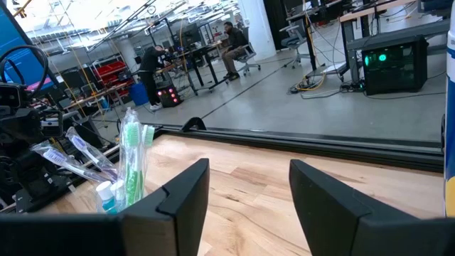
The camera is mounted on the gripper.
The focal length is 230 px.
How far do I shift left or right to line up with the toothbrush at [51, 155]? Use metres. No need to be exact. 0.30 metres to the left
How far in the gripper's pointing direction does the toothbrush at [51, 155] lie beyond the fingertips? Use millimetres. 237 millimetres
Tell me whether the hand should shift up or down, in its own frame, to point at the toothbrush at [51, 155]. down
